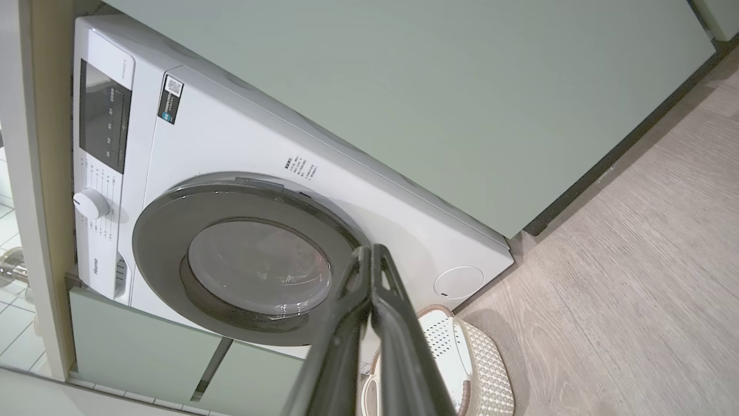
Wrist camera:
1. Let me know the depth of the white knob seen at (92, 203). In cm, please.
It's 49.0 cm away.
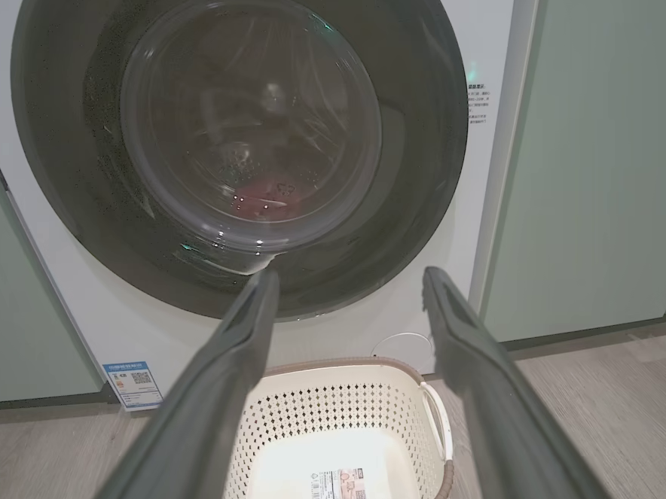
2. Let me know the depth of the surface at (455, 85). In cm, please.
It's 38.7 cm away.
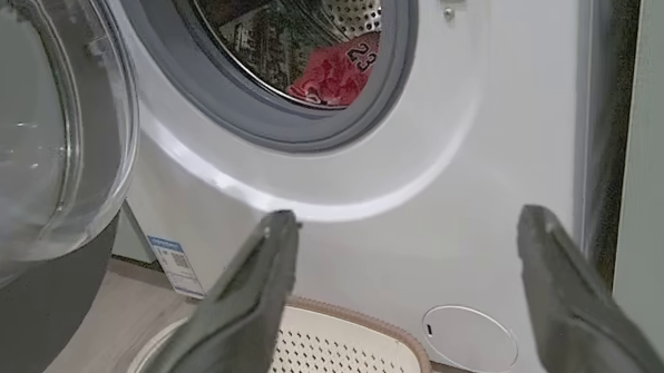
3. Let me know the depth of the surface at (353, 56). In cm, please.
It's 66.1 cm away.
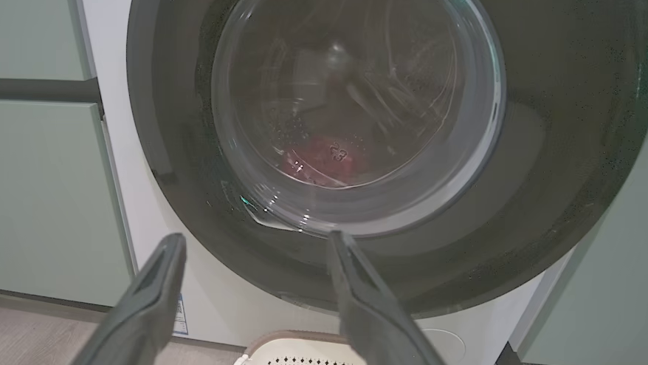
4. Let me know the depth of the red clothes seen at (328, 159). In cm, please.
It's 47.7 cm away.
